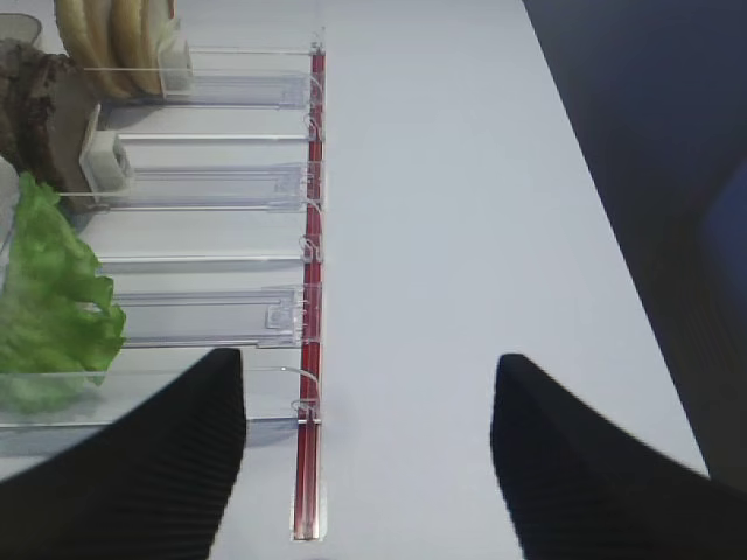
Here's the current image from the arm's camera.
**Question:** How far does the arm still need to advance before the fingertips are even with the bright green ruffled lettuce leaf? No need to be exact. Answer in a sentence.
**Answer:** The approach depth from the fingertips to the bright green ruffled lettuce leaf is about 14 cm.

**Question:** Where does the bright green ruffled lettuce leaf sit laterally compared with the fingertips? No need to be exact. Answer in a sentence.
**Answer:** The horizontal offset in the image from the tool tip to the bright green ruffled lettuce leaf is 15 cm left.

